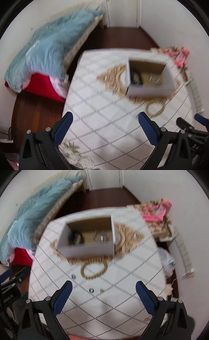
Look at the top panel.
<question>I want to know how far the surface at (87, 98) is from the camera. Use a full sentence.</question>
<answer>The surface at (87, 98) sits 288 millimeters from the camera.</answer>
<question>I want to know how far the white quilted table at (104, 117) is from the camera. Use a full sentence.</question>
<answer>The white quilted table at (104, 117) sits 247 millimeters from the camera.</answer>
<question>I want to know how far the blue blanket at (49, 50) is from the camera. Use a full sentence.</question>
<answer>The blue blanket at (49, 50) sits 304 millimeters from the camera.</answer>
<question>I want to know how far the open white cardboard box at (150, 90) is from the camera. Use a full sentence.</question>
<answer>The open white cardboard box at (150, 90) sits 218 millimeters from the camera.</answer>
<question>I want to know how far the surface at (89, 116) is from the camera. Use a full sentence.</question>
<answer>The surface at (89, 116) sits 254 millimeters from the camera.</answer>
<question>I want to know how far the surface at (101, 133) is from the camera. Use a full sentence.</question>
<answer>The surface at (101, 133) sits 222 millimeters from the camera.</answer>
